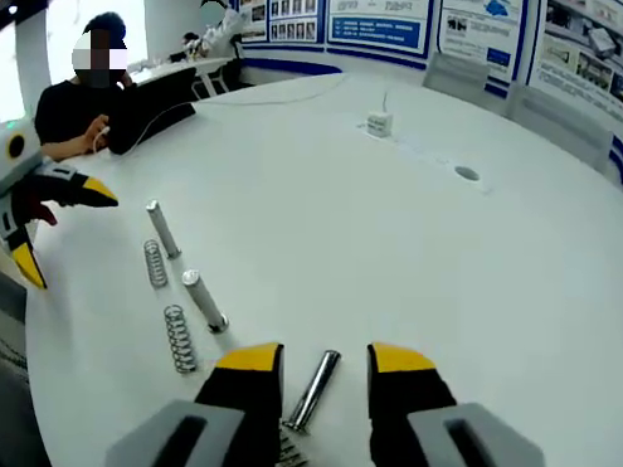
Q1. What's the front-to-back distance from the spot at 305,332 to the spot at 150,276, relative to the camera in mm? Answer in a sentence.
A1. The distance from the camera to the spot at 150,276 minus the distance to the spot at 305,332 comes out to 28 millimetres.

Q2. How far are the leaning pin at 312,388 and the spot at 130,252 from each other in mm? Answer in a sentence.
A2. The vector from the leaning pin at 312,388 to the spot at 130,252 has a length of 221 millimetres.

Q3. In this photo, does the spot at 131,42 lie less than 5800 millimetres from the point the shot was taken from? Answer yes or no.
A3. yes

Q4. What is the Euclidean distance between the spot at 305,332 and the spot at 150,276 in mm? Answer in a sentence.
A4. The 3D distance between the spot at 305,332 and the spot at 150,276 comes to 146 millimetres.

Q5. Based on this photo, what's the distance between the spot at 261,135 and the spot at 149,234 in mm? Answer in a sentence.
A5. A straight line from the spot at 261,135 to the spot at 149,234 would be 263 millimetres long.

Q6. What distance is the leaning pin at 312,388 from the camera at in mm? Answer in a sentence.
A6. Along the camera's viewing axis, the leaning pin at 312,388 is 142 millimetres out.

